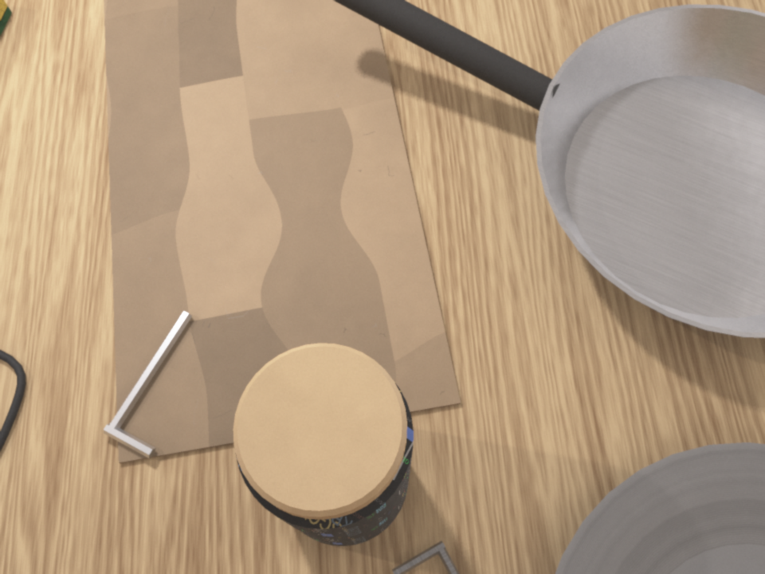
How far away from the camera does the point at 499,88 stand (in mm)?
483

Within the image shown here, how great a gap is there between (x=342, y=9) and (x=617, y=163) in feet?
0.78

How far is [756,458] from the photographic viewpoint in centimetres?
40.4

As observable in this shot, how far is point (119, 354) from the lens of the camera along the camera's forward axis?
1.479 feet

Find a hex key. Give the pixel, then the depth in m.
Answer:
(139, 388), 0.436 m

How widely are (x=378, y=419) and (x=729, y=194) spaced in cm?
32.9

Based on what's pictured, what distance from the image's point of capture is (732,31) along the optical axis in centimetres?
50.2

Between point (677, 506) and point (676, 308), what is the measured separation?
4.83 inches

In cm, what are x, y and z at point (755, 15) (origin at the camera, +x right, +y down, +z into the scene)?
(25.3, -18.4, 49.3)

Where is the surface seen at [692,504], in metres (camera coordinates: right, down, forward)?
(0.172, 0.120, 0.402)

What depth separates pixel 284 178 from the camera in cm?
49.8

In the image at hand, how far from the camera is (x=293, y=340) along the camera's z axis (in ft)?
1.49

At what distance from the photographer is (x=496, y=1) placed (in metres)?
0.56

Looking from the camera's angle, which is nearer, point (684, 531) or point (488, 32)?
point (684, 531)

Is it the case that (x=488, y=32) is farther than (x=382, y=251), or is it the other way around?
(x=488, y=32)

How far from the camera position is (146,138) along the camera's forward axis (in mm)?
512

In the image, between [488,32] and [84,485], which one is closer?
[84,485]

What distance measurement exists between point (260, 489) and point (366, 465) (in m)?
0.04
